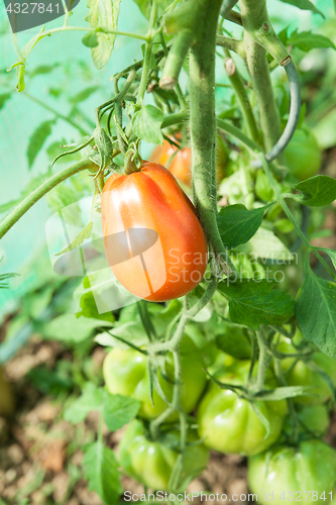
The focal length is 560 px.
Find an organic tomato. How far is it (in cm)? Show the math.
Pixel: (152, 234)
Endpoints: (131, 174), (174, 297)
Apparent size = sqrt((174 - 131)^2 + (297 - 174)^2) = 130 px
Real size ≈ 6.9 cm
Depth = focal length * real size / apparent size = 560 * 6.9 / 130 = 29.7 cm
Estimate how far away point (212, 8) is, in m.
0.266
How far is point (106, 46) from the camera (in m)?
0.308
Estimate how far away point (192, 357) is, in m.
0.481
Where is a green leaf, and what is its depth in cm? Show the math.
Pixel: (256, 302)
Endpoints: (219, 290), (293, 313)
Apparent size = sqrt((293 - 219)^2 + (313 - 290)^2) = 77 px
Real size ≈ 4.9 cm
Depth = focal length * real size / apparent size = 560 * 4.9 / 77 = 35.6 cm
